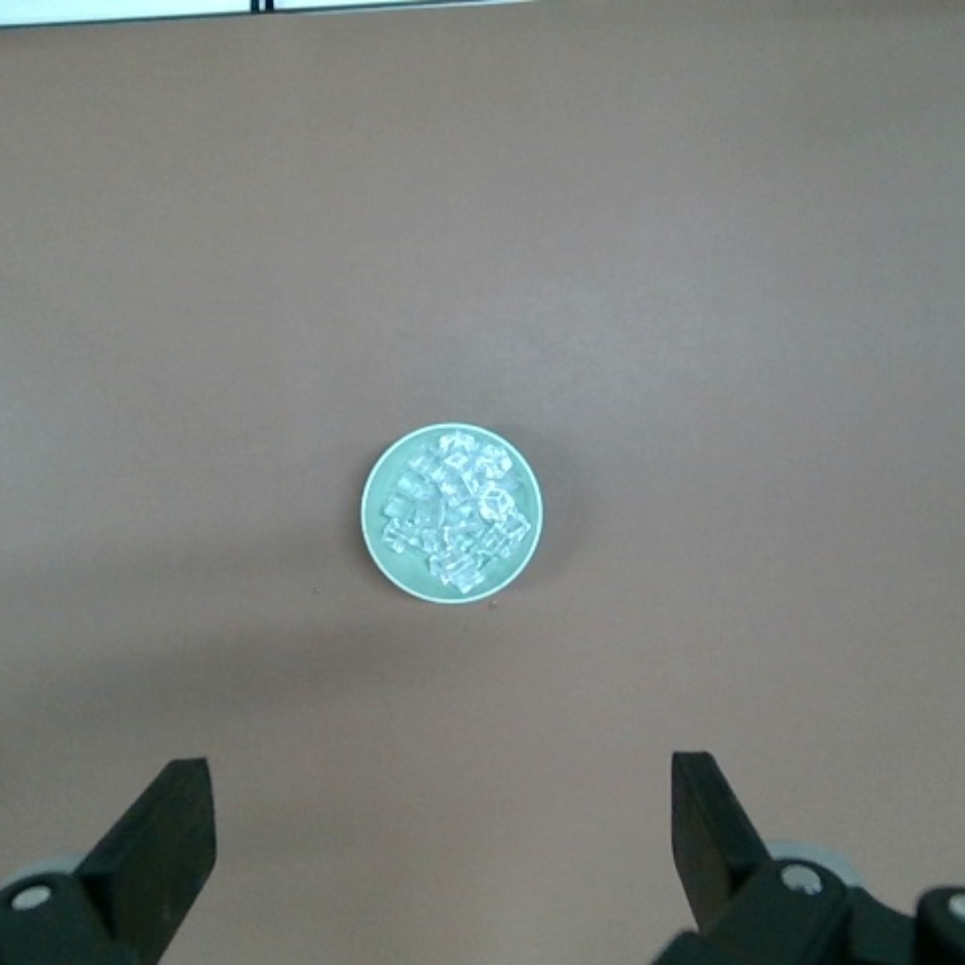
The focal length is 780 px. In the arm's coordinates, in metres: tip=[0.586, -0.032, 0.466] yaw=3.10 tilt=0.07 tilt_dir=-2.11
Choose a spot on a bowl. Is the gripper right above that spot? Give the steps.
Bowl: pixel (407, 571)
Going straight down, the gripper lands at: (455, 535)
Gap right in the picture ≈ -0.038 m
Gap up in the picture ≈ -0.028 m
Picture right, in the arm's axes = (cos(yaw), sin(yaw)) = (cos(3.10), sin(3.10)) = (-0.999, 0.042)
Picture up, in the arm's axes = (-sin(yaw), cos(yaw)) = (-0.042, -0.999)
Move = gap right * picture right + gap up * picture up = -0.038 * (-0.999, 0.042) + (-0.028) * (-0.042, -0.999) = (0.039, 0.026) m
New position = tip + move = (0.586, -0.032) + (0.039, 0.026) = (0.625, -0.006) m
Length of the move = sqrt(0.039^2 + 0.026^2) = 0.047 m
Lined up (within 0.02 m)? 0.047 >= 0.02, so no
